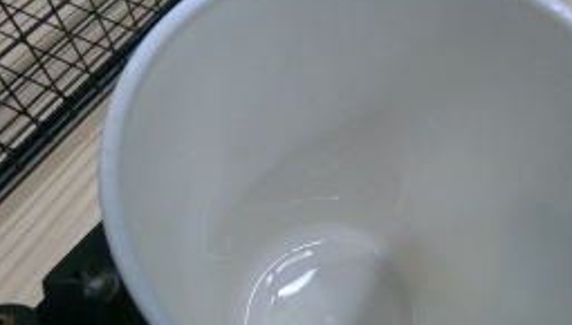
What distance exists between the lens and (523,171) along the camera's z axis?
7.2 centimetres

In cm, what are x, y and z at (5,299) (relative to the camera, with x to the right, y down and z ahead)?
(-8.5, 4.2, 15.0)

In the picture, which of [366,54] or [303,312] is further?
[303,312]

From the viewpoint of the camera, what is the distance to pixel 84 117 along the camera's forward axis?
18.7cm

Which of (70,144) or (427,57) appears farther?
(70,144)

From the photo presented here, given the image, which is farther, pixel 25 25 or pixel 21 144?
pixel 25 25

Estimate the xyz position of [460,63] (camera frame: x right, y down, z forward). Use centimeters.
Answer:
(2.6, -1.5, 7.2)

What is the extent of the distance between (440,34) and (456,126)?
1.7 cm

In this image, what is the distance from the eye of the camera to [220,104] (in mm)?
73

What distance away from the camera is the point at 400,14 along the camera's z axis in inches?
2.78

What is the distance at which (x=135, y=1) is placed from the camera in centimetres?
21.8

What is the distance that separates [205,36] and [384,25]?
0.027 m

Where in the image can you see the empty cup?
(398, 193)

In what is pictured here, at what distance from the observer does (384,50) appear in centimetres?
7.6

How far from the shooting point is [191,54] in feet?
0.207

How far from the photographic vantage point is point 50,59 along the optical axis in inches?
7.83
